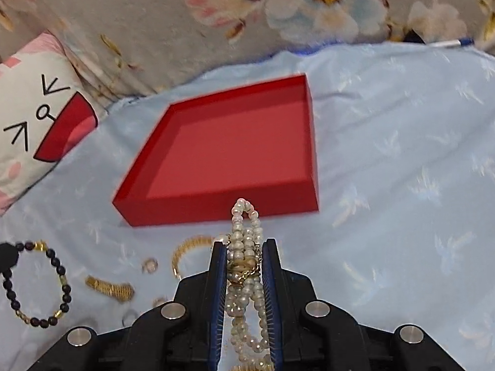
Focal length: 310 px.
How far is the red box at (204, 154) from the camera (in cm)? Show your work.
Actual span ~ 25.1 cm
Opposite edges: (133, 163), (313, 142)
Span in the image = sqrt((313 - 133)**2 + (163 - 142)**2) = 181 px
Depth = focal length * actual span / span in the image = 310 * 25.1 / 181 = 43.0 cm
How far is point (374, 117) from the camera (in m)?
0.387
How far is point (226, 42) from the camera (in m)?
0.590
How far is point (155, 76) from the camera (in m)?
0.677
